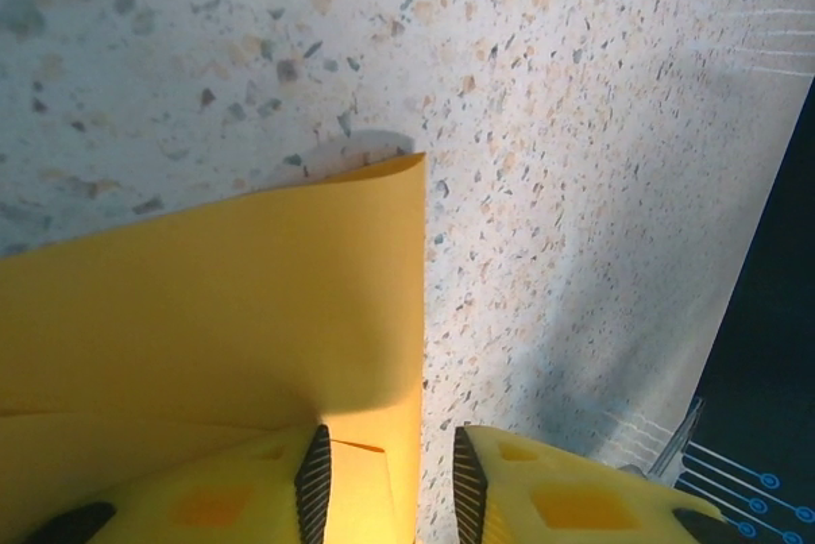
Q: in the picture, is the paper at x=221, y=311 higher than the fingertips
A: yes
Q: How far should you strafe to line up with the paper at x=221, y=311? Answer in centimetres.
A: 2.2 cm to the left
